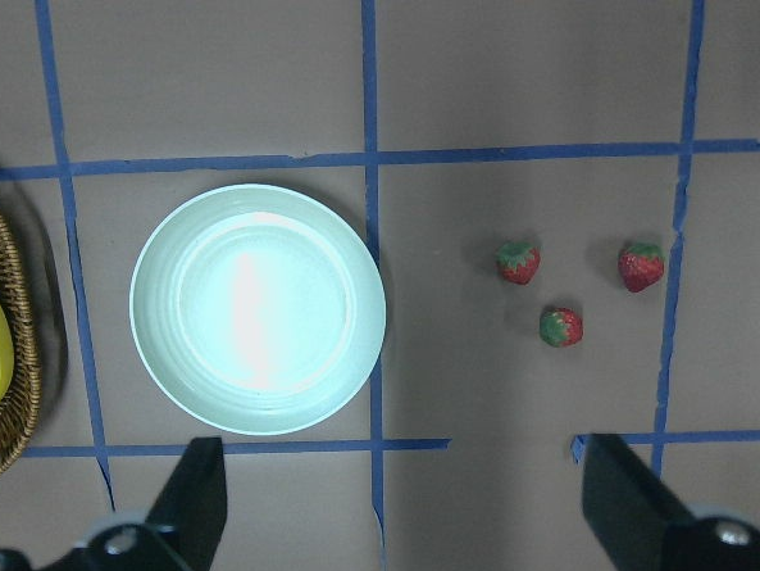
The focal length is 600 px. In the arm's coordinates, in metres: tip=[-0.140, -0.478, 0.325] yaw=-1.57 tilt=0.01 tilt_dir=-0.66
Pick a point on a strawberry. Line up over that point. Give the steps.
Strawberry: pixel (638, 262)
Where the gripper would land: (382, 273)
Gap right in the picture ≈ 0.190 m
Gap up in the picture ≈ 0.008 m
Picture right, in the arm's axes = (cos(yaw), sin(yaw)) = (cos(-1.57), sin(-1.57)) = (0.001, -1.000)
Picture up, in the arm's axes = (-sin(yaw), cos(yaw)) = (1.000, 0.001)
Move = gap right × picture right + gap up × picture up = 0.190 × (0.001, -1.000) + 0.008 × (1.000, 0.001) = (0.008, -0.190) m
Goal = tip + move = (-0.140, -0.478) + (0.008, -0.190) = (-0.132, -0.668) m
Length of the move = √(0.008² + (-0.190)²) = 0.190 m
Already lined up (within 0.02 m)? 0.190 ≥ 0.02, so no
